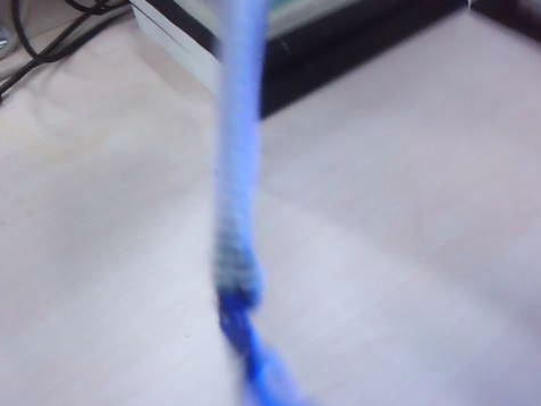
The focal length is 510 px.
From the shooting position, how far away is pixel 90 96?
504mm

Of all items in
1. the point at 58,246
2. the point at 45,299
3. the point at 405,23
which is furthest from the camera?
the point at 405,23

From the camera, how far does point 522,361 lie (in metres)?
0.327

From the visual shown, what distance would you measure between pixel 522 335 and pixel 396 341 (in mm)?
80

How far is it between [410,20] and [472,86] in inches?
3.78

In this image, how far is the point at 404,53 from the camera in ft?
1.750

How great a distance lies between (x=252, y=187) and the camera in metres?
0.422

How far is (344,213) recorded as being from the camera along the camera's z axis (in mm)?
406

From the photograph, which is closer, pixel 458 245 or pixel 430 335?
pixel 430 335

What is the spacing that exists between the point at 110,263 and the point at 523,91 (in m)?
0.396

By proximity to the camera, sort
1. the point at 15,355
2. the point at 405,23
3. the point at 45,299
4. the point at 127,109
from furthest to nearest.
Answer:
the point at 405,23 > the point at 127,109 > the point at 45,299 > the point at 15,355

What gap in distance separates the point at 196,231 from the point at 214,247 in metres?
0.022

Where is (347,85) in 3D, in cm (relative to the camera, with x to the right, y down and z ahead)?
(7.4, -11.2, 50.5)

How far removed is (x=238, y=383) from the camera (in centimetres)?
32.0

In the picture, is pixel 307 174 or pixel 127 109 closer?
pixel 307 174

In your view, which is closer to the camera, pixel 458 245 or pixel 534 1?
pixel 458 245

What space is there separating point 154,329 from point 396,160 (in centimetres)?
24.1

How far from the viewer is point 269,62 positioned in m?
0.461

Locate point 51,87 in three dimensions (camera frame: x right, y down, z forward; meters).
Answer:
(-0.219, -0.115, 0.515)

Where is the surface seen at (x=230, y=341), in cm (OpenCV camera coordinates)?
(-2.6, 9.3, 33.9)

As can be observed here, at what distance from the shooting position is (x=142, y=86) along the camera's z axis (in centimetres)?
51.3

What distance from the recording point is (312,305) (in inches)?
13.95

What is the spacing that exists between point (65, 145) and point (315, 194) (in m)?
0.231
